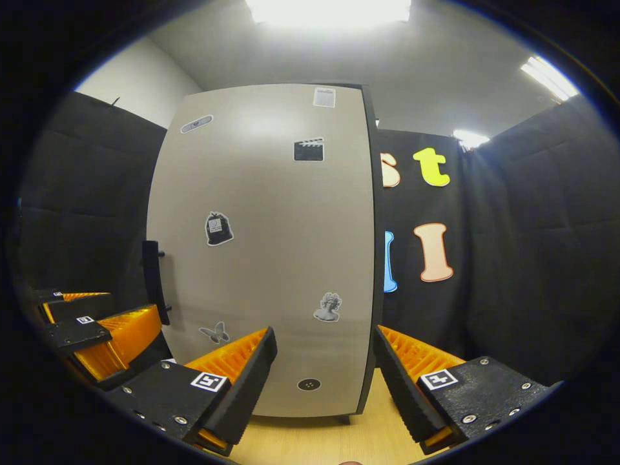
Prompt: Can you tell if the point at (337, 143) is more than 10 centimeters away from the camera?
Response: Yes.

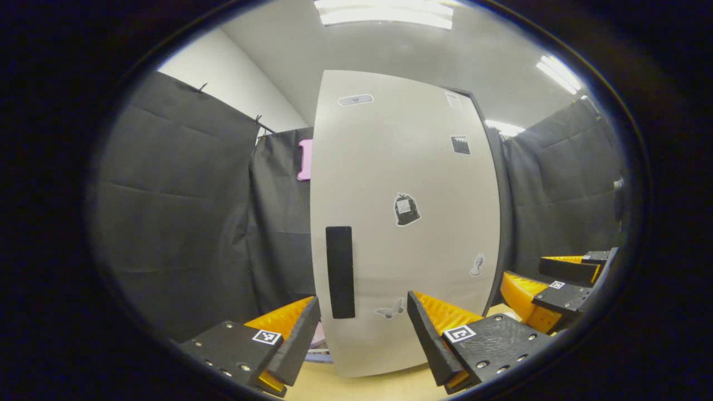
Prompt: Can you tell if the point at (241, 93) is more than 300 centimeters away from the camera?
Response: No.

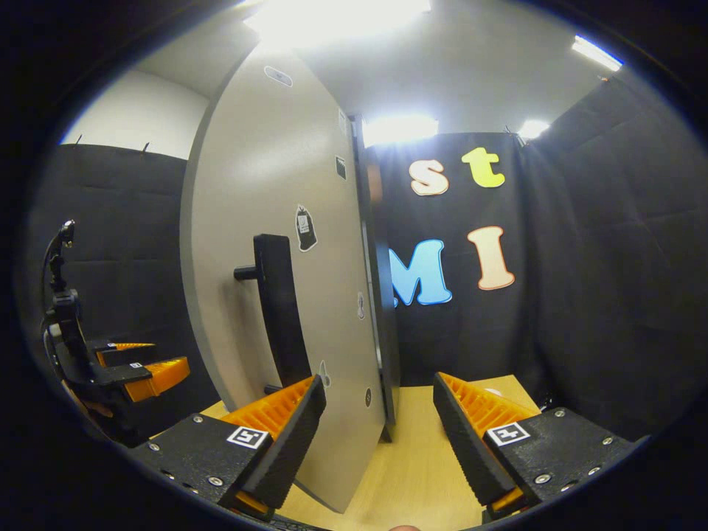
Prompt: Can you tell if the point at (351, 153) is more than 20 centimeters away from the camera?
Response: Yes.

